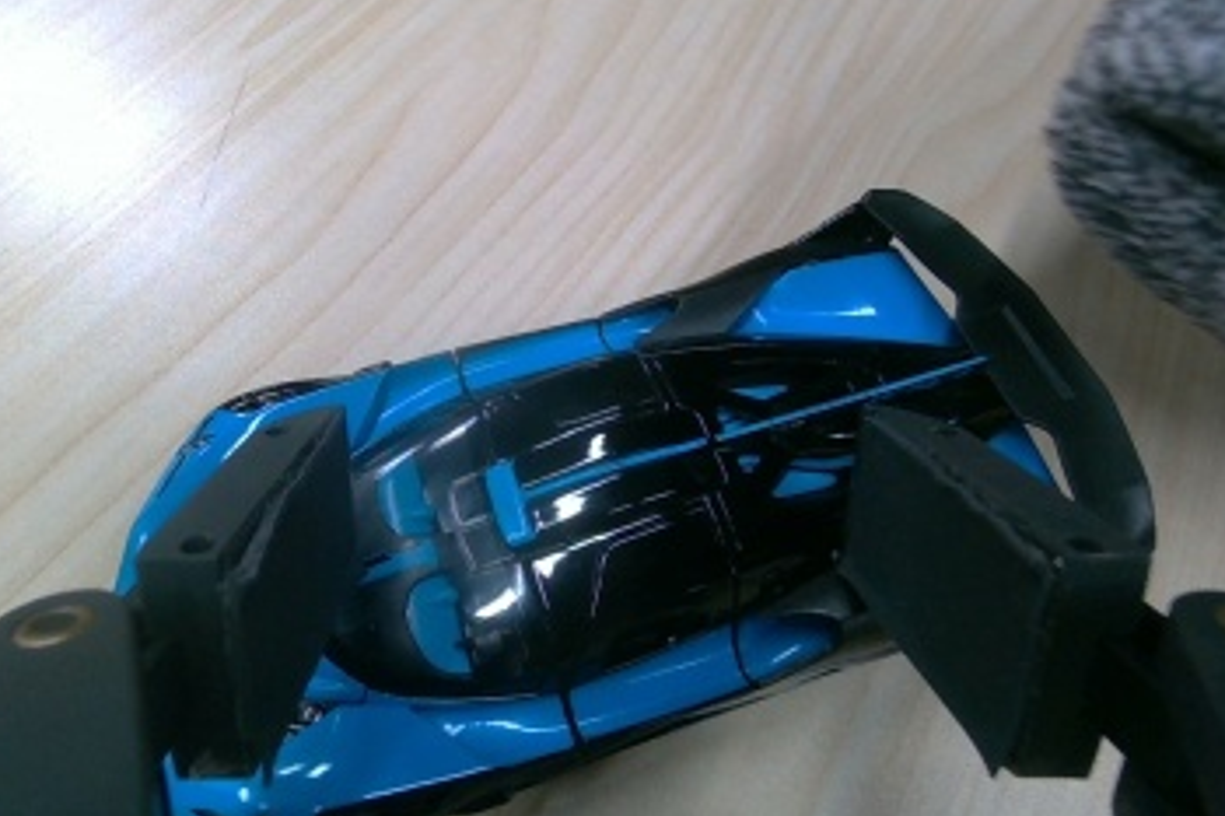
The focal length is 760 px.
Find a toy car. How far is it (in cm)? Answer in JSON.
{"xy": [603, 464], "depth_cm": 9.4}
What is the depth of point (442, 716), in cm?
9.4
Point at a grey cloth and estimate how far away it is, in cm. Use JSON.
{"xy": [1160, 127], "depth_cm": 10.1}
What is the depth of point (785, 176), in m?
0.174
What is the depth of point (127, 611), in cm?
6.6
